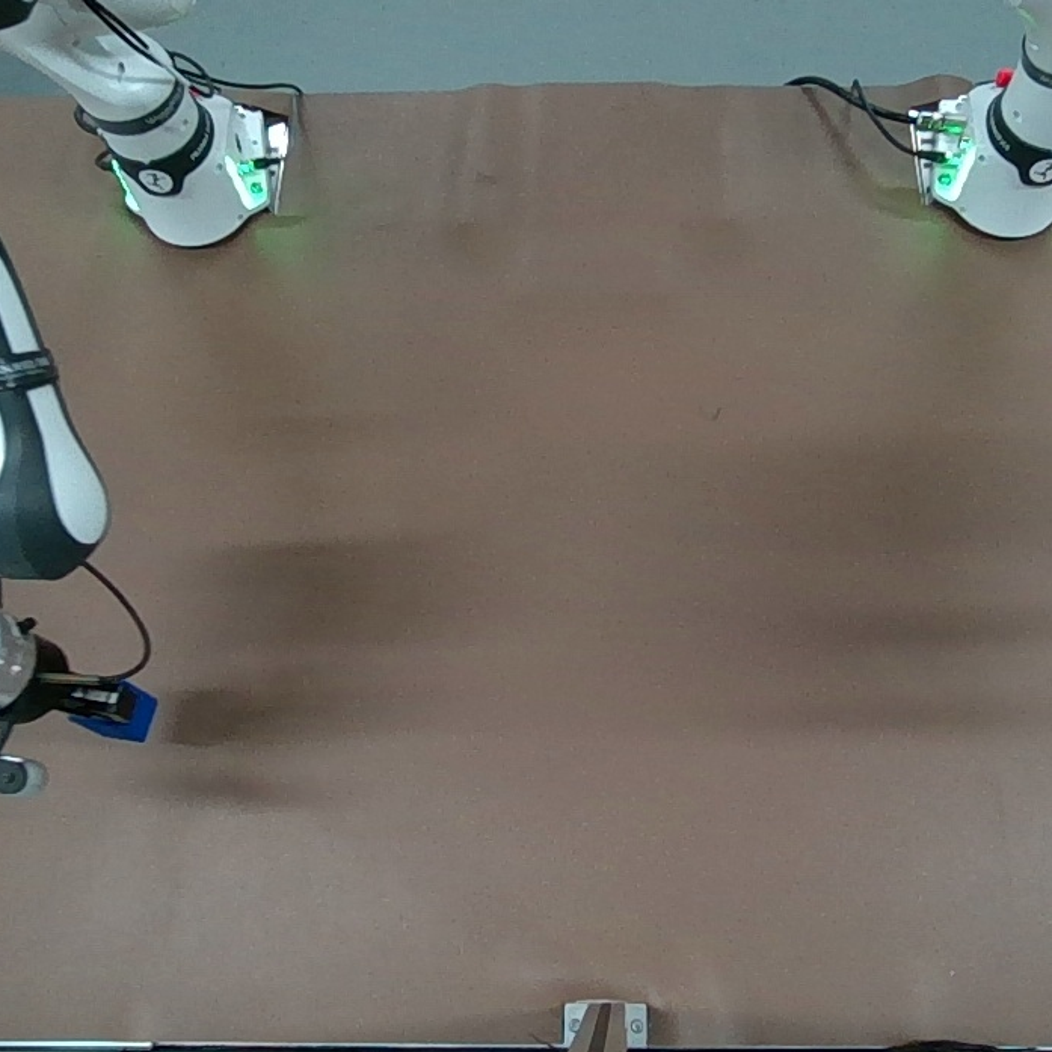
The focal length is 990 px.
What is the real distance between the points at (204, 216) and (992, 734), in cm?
111.8
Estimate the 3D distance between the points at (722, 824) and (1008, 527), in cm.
47.2
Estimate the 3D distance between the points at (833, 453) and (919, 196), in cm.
39.4
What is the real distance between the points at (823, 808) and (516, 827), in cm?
31.8
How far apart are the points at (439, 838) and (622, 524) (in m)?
0.399
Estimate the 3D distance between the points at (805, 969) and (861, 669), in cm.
31.2
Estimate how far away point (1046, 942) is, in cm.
98.1
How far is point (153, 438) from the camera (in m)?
1.203
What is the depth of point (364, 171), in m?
1.338
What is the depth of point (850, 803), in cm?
103.3
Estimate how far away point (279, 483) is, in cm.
117.9
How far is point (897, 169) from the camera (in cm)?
131.6
